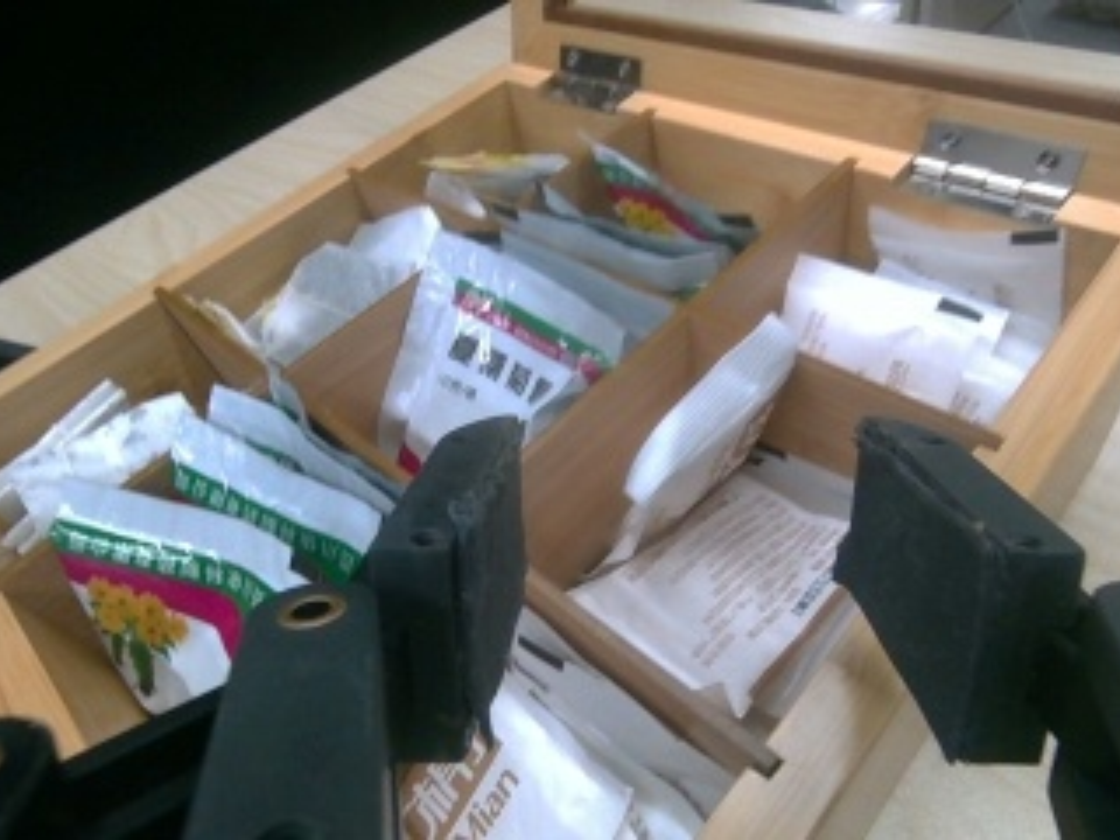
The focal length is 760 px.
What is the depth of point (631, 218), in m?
0.224
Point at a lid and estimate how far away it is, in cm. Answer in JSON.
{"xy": [803, 61], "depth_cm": 21.2}
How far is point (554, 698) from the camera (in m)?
0.141
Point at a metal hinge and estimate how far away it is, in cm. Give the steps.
Pixel: (1002, 173)
Endpoints: (919, 156), (1073, 189)
Size in pixels = √((1073 - 919)² + (189 - 156)²) = 157 px
Real size ≈ 3.7 cm
Distance = focal length × real size / size in pixels = 760 × 3.7 / 157 = 17.9 cm
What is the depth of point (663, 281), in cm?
18.0
